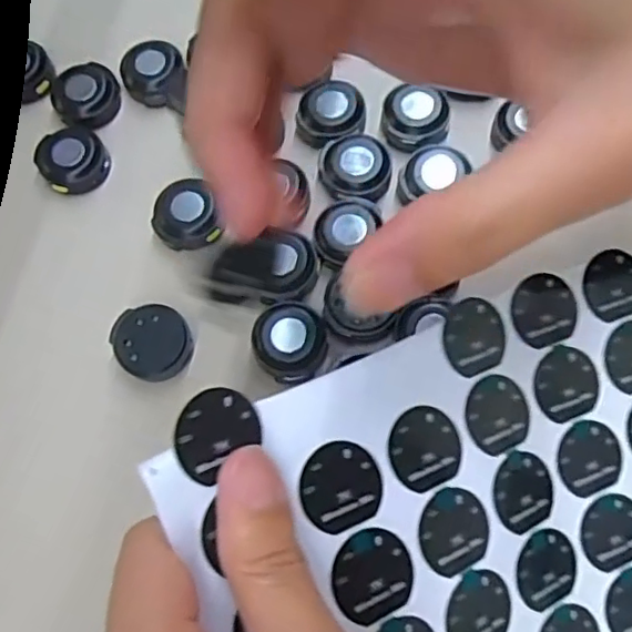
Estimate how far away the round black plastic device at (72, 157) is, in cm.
29.9
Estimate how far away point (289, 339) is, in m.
0.260
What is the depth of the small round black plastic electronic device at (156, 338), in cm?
27.0
